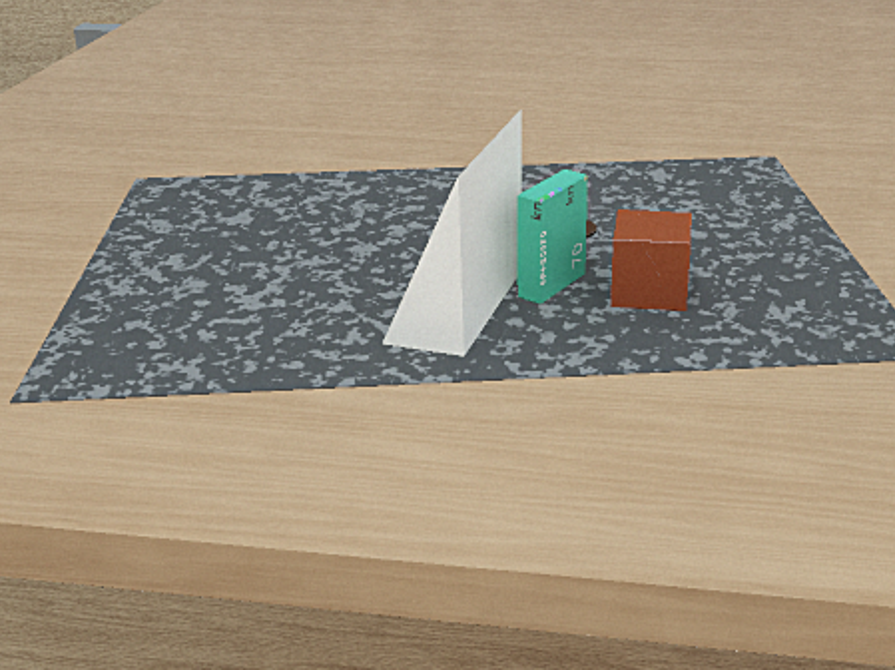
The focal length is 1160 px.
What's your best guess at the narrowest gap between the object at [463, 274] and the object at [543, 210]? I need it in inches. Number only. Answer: 0.3
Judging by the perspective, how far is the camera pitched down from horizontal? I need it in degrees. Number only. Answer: 29
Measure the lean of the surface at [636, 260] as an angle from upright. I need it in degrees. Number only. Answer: 0
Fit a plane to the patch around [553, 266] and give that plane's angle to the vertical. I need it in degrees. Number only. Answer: 0
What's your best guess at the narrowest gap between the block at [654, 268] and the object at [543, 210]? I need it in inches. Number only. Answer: 0.6
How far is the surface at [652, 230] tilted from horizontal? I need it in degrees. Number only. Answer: 0
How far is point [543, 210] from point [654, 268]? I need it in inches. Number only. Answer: 2.3
